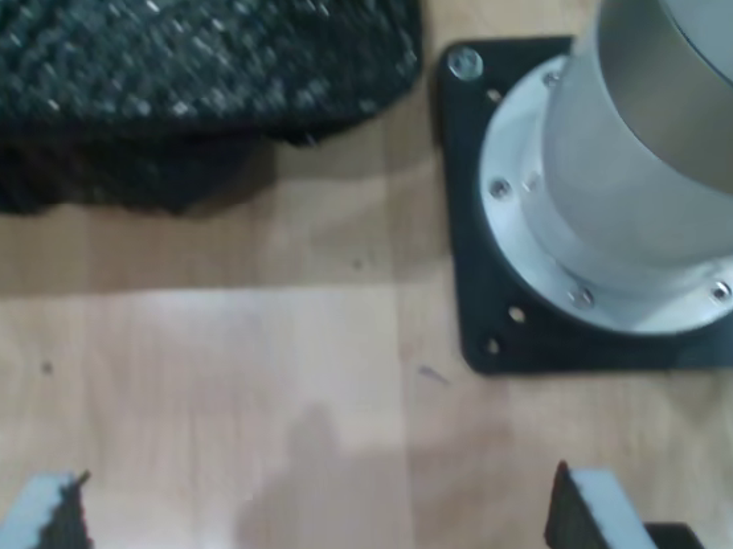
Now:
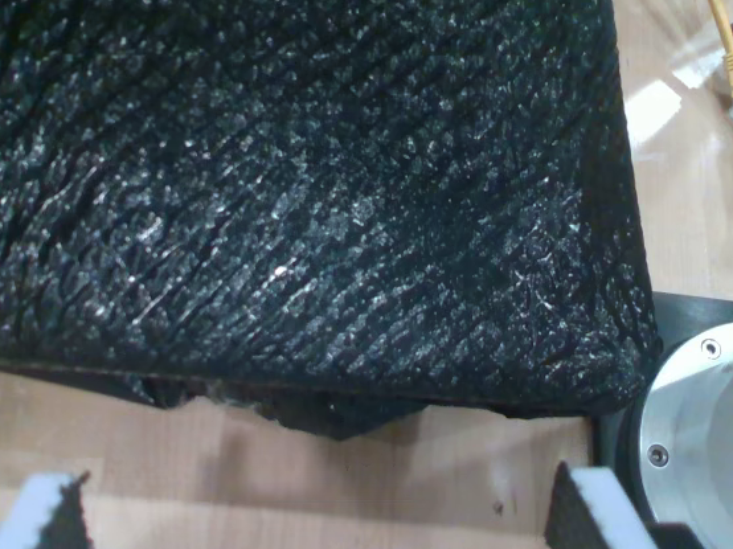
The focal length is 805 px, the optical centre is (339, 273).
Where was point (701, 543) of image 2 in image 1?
[549, 262]
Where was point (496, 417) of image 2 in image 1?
[350, 183]
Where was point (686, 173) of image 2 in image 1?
out of view
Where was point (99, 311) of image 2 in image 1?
out of view
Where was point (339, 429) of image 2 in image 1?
[171, 200]
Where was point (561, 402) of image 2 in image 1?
[324, 114]
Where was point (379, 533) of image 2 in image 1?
[244, 300]
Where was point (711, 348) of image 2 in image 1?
[553, 81]
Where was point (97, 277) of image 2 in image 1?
out of view
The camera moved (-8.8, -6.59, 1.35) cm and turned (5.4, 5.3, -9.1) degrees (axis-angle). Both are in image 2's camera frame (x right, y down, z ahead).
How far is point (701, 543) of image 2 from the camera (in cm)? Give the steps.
In image 1: (549, 262)
Lens distortion: small
Corrected for the turn = (549, 262) rotated by (-5.4, -5.3, 9.1) degrees = (465, 364)
Shift in x = 465 − 701 = -236 px
Pixels from centre = 465 − 339 = 126 px
Depth = (focal length × move right − pixels from centre × move ahead) / shift = (805 × (-8.8) − 126 × 1.35) / (-236) = (-7084 − 170.1) / (-236) = -7254.1 / (-236) = 30.7 cm
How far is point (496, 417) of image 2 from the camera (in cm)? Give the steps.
In image 1: (350, 183)
Lens distortion: small
Corrected for the turn = (350, 183) rotated by (-5.4, -5.3, 9.1) degrees = (284, 256)
Shift in x = 284 − 496 = -212 px
Pixels from centre = 284 − 339 = -55 px
Depth = (focal length × move right − pixels from centre × move ahead) / shift = (805 × (-8.8) − (-55) × 1.35) / (-212) = (-7084 − (-74.25)) / (-212) = -7009.75 / (-212) = 33.1 cm
